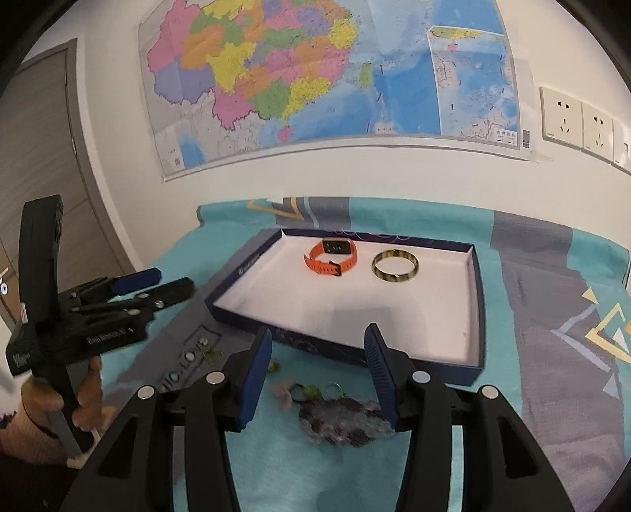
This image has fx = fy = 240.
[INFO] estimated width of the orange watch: 71 mm
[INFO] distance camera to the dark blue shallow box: 293 mm
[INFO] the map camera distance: 346 mm
